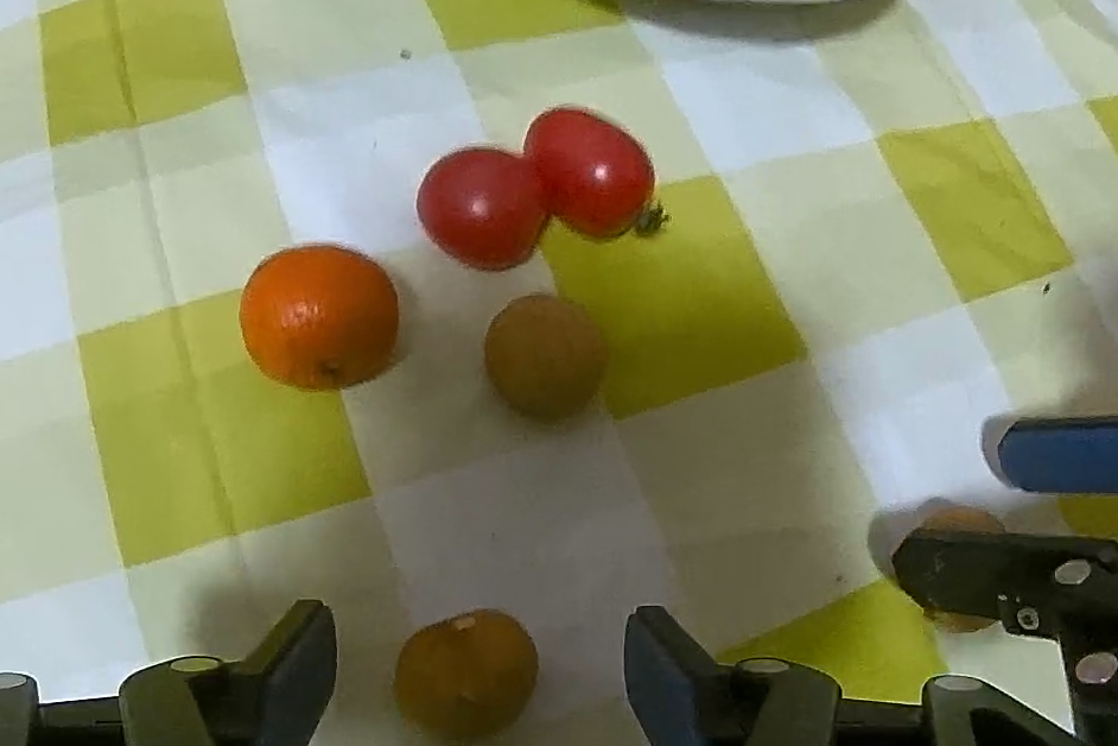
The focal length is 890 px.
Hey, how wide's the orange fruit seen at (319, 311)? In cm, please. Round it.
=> ~3cm.
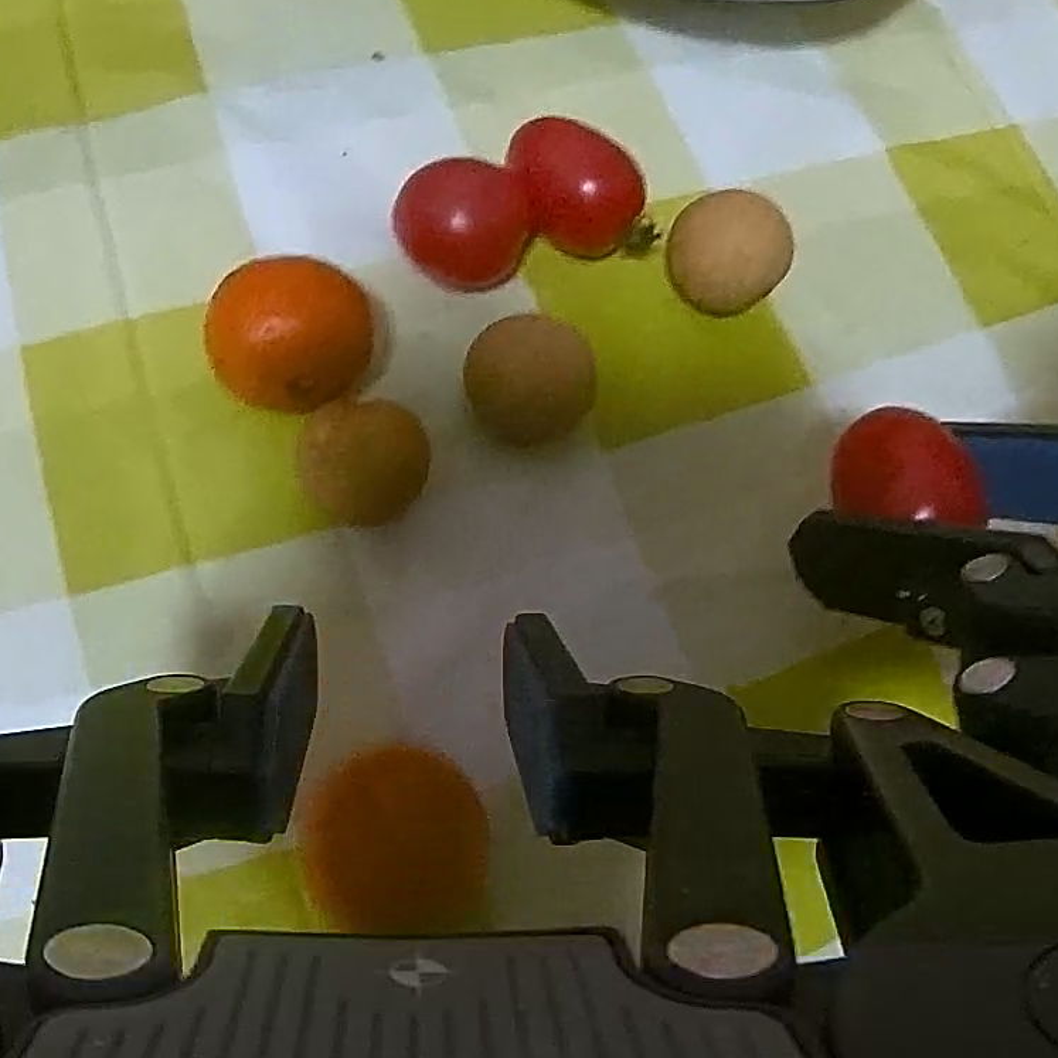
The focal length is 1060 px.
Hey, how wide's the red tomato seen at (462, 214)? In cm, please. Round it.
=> ~3cm.
